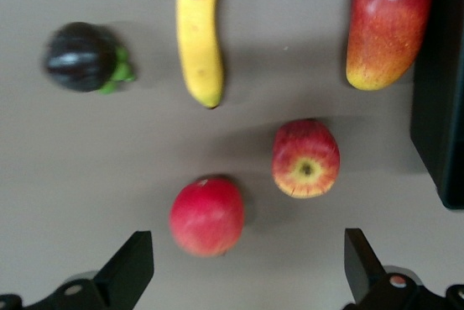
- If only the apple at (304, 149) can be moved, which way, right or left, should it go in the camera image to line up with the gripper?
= left
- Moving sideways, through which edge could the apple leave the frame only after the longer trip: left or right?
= left
